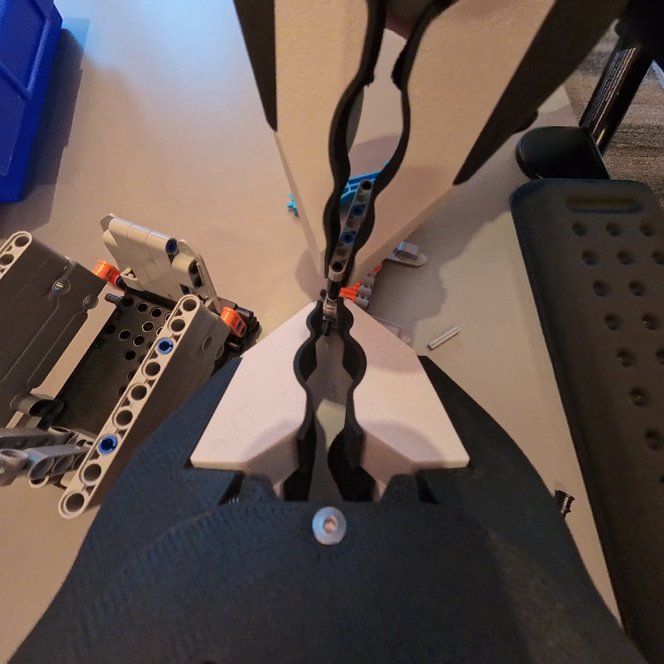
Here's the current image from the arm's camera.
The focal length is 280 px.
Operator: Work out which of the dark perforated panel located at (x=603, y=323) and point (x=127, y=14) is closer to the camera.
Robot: the dark perforated panel located at (x=603, y=323)
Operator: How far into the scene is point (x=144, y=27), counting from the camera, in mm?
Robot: 240 mm
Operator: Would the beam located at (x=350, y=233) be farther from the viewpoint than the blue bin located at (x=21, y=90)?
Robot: no
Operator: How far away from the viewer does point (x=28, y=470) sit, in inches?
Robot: 3.3 in
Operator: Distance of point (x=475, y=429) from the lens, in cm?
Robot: 7.0 cm
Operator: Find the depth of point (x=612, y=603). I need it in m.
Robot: 0.139 m
